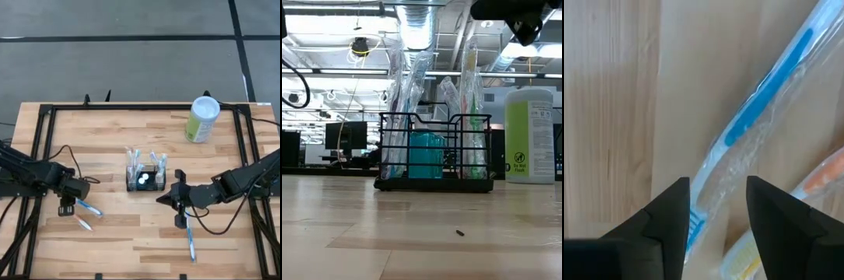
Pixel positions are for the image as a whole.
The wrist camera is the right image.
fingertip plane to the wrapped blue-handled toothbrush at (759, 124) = 0.023 m
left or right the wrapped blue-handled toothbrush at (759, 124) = Right
